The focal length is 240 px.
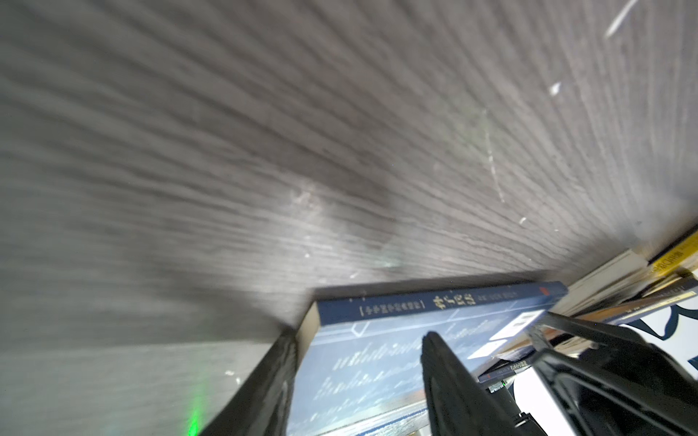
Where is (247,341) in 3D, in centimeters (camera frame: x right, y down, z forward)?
(-3.9, 4.3, 8.5)

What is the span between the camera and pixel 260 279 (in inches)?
2.66

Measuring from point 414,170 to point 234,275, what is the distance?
0.172 feet

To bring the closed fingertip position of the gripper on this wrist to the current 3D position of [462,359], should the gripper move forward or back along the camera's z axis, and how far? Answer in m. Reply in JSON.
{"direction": "forward", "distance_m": 0.075}

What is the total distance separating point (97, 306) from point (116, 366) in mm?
28

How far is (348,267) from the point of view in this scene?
0.259ft

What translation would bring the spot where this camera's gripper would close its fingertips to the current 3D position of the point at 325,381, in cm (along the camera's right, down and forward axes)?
(-1.3, 1.9, 1.2)

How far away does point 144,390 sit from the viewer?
0.267 feet

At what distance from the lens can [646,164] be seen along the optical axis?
0.108m

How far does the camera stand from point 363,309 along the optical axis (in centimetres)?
8.8

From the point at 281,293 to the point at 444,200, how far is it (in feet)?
0.184

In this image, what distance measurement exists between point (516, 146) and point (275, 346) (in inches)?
3.66

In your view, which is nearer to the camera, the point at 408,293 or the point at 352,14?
the point at 352,14

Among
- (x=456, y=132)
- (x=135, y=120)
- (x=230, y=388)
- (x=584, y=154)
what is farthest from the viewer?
(x=230, y=388)

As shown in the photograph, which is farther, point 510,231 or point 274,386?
point 510,231

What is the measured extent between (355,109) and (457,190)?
0.042m

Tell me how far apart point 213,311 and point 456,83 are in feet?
0.268

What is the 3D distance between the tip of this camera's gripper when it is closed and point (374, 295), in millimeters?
20

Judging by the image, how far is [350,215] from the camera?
6.4cm

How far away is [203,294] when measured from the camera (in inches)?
2.48

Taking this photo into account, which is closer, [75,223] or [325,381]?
[75,223]

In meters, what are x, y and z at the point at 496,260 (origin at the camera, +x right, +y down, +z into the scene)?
(0.067, 0.024, 0.118)

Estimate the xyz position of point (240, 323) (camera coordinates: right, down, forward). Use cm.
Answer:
(-3.7, 3.4, 7.7)

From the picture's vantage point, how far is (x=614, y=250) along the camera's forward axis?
0.194 meters

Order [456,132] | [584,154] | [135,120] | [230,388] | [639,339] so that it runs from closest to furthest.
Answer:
[135,120] → [456,132] → [584,154] → [230,388] → [639,339]

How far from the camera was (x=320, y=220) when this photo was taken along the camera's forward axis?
0.200 ft

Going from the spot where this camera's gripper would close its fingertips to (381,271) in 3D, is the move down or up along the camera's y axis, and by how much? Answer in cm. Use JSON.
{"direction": "up", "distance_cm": 2.9}
